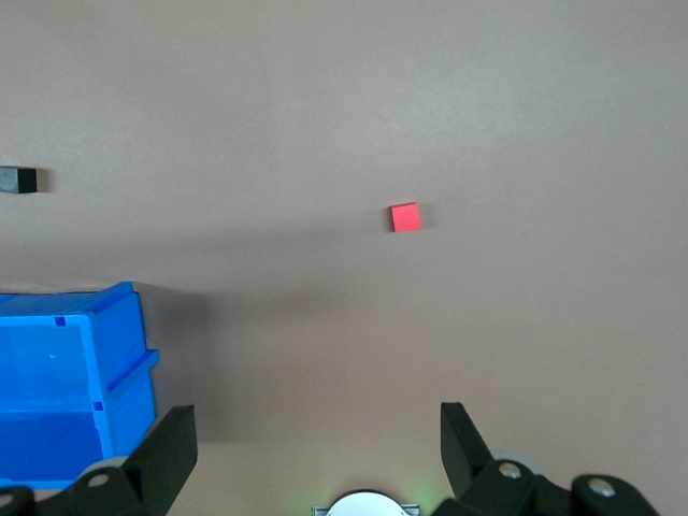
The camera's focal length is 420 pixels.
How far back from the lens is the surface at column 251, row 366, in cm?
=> About 66.7 cm from the camera.
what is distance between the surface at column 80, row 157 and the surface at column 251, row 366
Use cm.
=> Looks like 40.4 cm.
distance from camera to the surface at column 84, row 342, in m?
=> Around 0.512 m.
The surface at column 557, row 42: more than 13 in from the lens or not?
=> yes
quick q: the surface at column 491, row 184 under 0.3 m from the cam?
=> no
